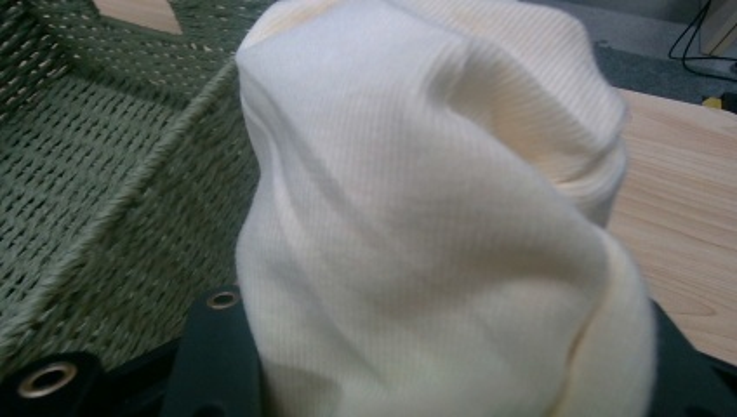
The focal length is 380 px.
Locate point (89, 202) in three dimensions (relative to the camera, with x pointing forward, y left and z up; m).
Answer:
(0.280, 0.208, 0.004)

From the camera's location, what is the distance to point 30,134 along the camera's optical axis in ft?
1.035

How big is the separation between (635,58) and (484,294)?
1533 millimetres

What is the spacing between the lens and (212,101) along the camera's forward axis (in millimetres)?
172

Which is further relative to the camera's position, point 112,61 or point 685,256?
point 112,61

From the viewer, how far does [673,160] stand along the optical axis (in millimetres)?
280

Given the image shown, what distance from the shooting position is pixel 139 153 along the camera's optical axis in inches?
11.86

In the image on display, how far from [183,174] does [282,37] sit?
12.2 cm

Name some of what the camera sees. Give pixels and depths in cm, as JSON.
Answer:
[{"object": "cloth", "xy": [435, 216], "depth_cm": 5.8}, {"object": "basket", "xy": [94, 174], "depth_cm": 29.3}]

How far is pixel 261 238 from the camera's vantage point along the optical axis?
0.221 ft

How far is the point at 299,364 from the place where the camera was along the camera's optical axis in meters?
0.065

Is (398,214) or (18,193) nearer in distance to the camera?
(398,214)

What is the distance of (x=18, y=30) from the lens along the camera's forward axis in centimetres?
30.6

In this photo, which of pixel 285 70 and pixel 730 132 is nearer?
pixel 285 70

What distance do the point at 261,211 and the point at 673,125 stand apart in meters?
0.351

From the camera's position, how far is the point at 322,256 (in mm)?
62

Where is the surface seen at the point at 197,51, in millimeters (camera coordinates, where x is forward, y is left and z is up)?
(272, 123, 113)

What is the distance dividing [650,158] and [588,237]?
286 millimetres
